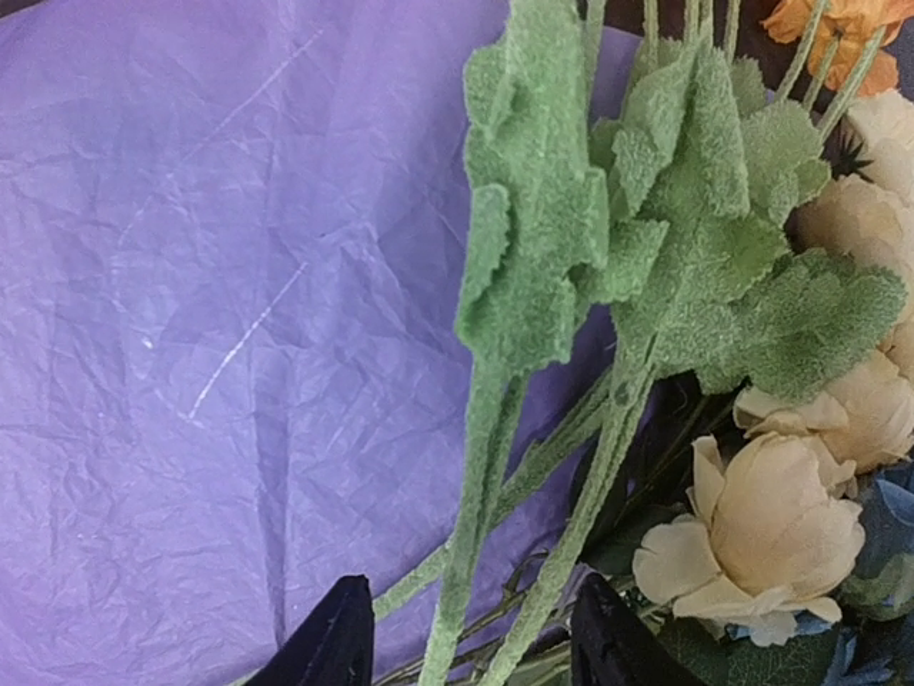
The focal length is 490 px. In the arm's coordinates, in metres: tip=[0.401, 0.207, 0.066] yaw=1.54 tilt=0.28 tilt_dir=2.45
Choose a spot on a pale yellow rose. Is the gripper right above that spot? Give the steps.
Pale yellow rose: at (769, 542)
Going straight down, the gripper lands at: (462, 563)
Error right in the image ≈ 0.069 m
Error up in the image ≈ 0.007 m
Image right, in the arm's axes = (cos(yaw), sin(yaw)) = (cos(1.54), sin(1.54)) = (0.031, 1.000)
Image up, in the arm's axes = (-sin(yaw), cos(yaw)) = (-1.000, 0.031)
Move = error right * image right + error up * image up = 0.069 * (0.031, 1.000) + 0.007 * (-1.000, 0.031) = (-0.005, 0.069) m
Target = tip + move = (0.401, 0.207) + (-0.005, 0.069) = (0.396, 0.276) m
Distance to move = sqrt((-0.005)^2 + 0.069^2) = 0.069 m
Lined up (within 0.02 m)? 0.069 >= 0.02, so no
